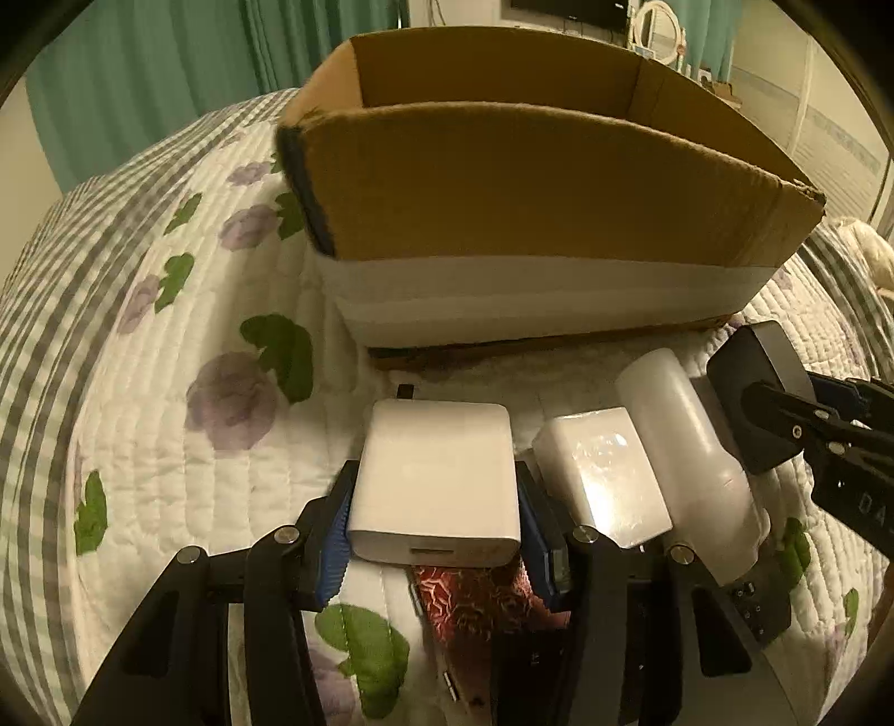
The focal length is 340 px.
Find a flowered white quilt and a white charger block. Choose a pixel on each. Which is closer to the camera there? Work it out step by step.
Flowered white quilt: at (228, 401), depth ≈ 12.0 cm
White charger block: at (436, 495), depth ≈ 9.2 cm
Comparison: 9.2 < 12.0
Answer: white charger block
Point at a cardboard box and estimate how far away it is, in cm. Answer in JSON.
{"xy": [473, 177], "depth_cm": 6.4}
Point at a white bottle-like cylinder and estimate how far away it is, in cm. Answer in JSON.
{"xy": [703, 482], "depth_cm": 9.2}
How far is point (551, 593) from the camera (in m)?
0.064
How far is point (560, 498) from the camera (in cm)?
10.6
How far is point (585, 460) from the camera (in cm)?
10.5
